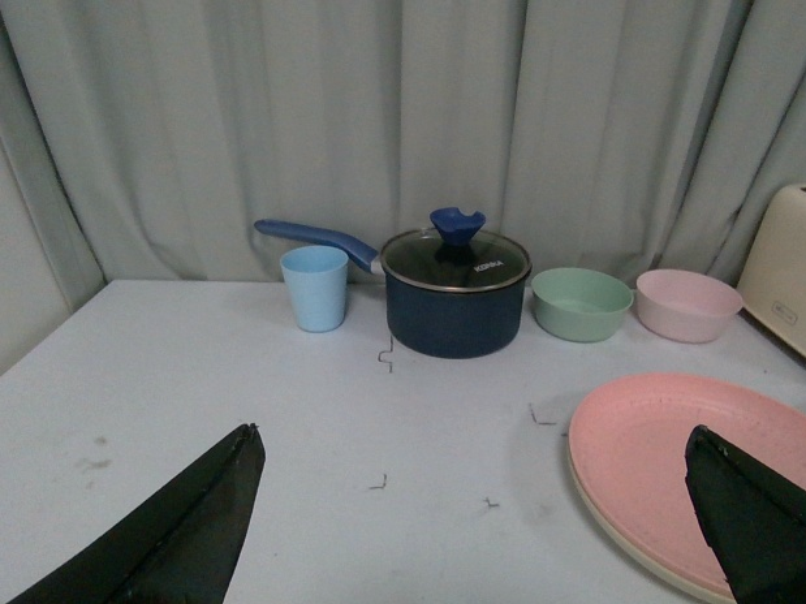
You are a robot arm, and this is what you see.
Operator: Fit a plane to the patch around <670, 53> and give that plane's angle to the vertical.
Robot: 4°
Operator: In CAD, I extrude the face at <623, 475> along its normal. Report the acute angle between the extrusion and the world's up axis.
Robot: 1°
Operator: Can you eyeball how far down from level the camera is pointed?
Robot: 29°
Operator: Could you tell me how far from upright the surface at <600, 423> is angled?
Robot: 55°
